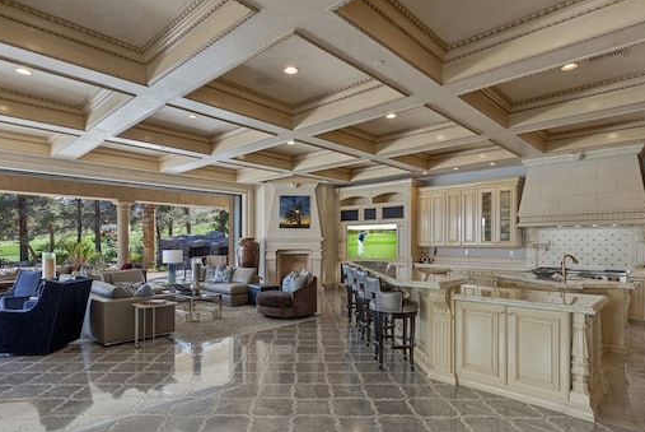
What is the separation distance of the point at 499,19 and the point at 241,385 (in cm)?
407

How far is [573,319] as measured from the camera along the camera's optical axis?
3147 mm

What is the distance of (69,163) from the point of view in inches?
291

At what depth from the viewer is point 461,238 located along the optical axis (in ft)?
28.0

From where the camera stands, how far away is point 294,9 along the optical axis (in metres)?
2.82

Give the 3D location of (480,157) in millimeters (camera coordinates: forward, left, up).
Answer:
(7692, -3063, 1123)

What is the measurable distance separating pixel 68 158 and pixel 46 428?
19.9ft

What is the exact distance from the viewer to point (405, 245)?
31.8ft

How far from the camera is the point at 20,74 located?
427 centimetres

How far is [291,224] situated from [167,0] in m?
7.75

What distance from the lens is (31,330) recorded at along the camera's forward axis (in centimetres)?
428

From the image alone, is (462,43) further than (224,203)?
No

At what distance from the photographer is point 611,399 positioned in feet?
11.2

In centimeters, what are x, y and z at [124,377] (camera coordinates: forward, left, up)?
(366, 205, -167)

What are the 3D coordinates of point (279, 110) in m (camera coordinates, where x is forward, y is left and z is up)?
(5.42, 0.63, 1.49)

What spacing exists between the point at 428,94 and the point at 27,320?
17.8 ft

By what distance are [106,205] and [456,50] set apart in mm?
16274

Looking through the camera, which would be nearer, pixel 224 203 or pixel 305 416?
pixel 305 416

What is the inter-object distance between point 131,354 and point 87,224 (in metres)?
13.8

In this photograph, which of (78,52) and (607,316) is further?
(607,316)

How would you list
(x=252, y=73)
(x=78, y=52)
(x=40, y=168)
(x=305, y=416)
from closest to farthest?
(x=305, y=416) < (x=78, y=52) < (x=252, y=73) < (x=40, y=168)

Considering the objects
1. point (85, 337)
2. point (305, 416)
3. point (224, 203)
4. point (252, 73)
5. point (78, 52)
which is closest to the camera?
point (305, 416)

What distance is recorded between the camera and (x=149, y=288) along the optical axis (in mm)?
5355
